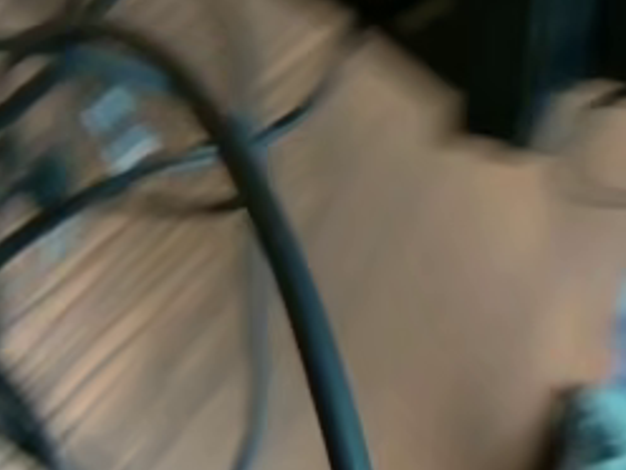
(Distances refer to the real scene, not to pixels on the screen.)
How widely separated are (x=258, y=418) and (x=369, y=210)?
14.3cm

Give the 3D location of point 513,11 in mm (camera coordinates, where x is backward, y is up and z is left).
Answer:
(-205, 55, -50)

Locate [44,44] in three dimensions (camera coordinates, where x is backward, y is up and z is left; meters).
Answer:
(-0.316, 0.068, 0.096)

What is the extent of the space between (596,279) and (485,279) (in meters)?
0.22

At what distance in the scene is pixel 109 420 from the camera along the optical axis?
0.32m

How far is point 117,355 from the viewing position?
0.33 metres

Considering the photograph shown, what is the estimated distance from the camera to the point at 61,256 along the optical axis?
312mm

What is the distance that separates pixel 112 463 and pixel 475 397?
293 millimetres

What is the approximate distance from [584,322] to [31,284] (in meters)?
0.53

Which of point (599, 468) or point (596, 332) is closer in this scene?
point (599, 468)

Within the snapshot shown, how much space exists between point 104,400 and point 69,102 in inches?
4.43

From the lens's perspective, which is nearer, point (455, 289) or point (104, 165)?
point (104, 165)

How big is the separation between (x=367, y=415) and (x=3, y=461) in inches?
8.34

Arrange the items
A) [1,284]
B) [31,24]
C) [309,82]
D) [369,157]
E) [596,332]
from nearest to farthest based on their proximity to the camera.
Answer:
[1,284] → [31,24] → [309,82] → [369,157] → [596,332]

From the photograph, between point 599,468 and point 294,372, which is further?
point 599,468

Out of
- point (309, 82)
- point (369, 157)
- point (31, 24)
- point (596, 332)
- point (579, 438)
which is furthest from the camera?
point (596, 332)

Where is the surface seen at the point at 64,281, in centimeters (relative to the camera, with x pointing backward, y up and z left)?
(-31.2, -1.8, 9.1)

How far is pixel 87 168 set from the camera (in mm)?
324

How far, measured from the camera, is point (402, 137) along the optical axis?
50.0 centimetres

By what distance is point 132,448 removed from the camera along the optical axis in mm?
325

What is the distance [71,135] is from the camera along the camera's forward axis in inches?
12.65

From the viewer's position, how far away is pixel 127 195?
33.8 cm

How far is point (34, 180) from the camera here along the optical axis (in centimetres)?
30.7
